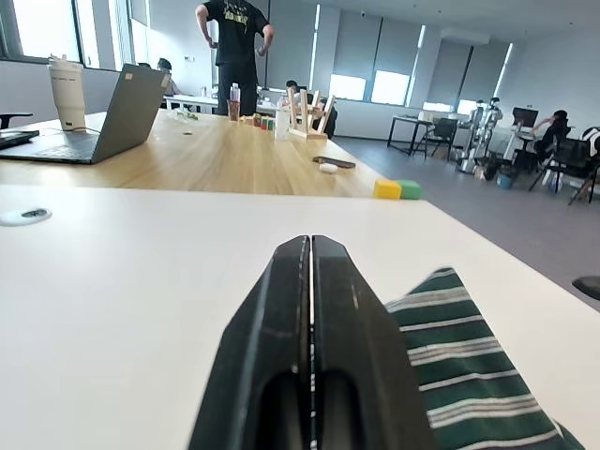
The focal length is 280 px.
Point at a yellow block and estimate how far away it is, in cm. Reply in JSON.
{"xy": [386, 189], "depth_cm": 61.2}
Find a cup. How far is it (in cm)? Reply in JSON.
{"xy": [66, 72], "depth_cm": 84.7}
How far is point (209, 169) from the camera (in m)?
0.695
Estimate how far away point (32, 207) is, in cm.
39.7
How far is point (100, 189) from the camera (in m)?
0.479
